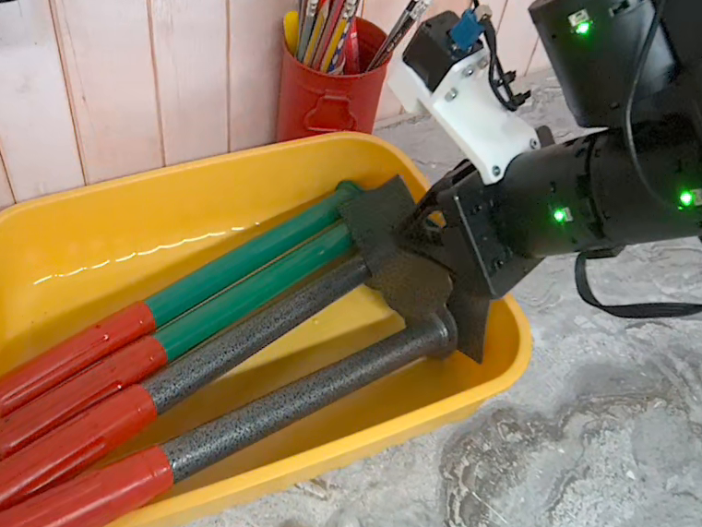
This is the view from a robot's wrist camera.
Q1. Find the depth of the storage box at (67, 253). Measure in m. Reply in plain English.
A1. 0.456 m from the camera.

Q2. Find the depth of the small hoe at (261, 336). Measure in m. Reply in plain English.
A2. 0.401 m from the camera.

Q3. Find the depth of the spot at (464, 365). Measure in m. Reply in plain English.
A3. 0.455 m from the camera.

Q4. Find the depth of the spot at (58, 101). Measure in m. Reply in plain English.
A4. 0.474 m from the camera.

